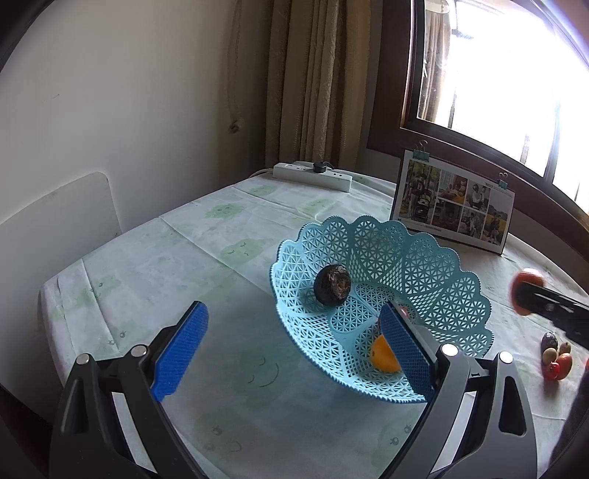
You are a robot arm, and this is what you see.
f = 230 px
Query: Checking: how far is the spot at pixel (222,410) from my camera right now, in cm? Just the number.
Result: 12.7
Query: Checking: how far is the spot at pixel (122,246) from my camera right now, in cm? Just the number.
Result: 26.6
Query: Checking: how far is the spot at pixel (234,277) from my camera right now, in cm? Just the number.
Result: 24.6
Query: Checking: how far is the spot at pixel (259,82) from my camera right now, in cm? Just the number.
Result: 69.5
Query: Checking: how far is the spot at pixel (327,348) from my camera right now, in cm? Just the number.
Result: 17.0
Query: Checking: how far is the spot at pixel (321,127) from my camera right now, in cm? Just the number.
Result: 69.8
